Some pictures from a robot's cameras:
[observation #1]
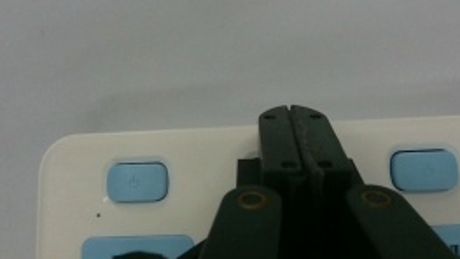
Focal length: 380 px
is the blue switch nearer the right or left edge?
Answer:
Right
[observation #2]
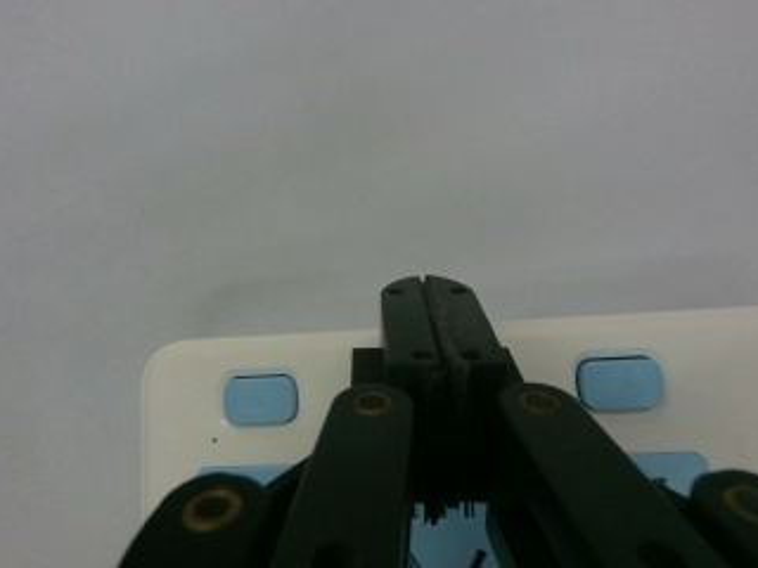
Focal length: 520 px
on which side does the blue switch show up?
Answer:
Left
